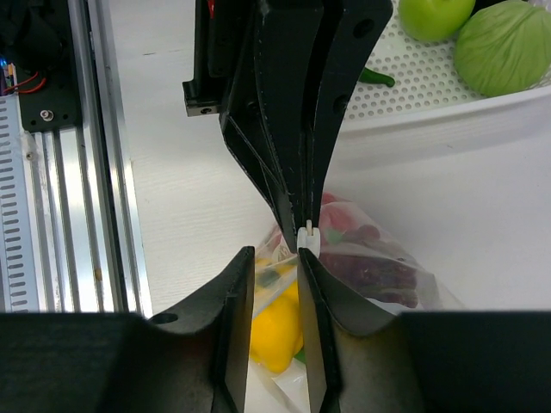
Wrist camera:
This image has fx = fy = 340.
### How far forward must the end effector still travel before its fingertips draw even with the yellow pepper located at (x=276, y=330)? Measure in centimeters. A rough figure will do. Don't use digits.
Two centimetres

